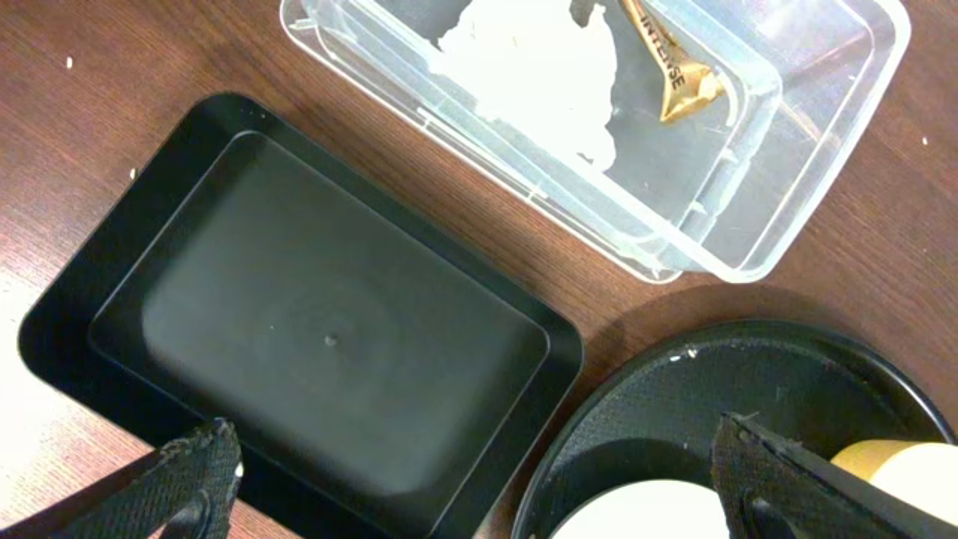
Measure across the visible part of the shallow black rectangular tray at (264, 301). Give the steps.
Real size: about 27.8 cm
Edges: (110, 213), (503, 486)
Size in the image = sqrt((503 - 110)^2 + (486 - 213)^2) = 479 px
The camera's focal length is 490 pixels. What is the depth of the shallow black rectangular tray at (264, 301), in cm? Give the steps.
Depth = focal length * real size / size in the image = 490 * 27.8 / 479 = 28.4 cm
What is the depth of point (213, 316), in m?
0.30
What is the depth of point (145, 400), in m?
0.29
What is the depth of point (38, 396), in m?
0.28
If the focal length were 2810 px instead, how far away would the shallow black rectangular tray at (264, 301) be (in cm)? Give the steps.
Depth = focal length * real size / size in the image = 2810 * 27.8 / 479 = 163.1 cm
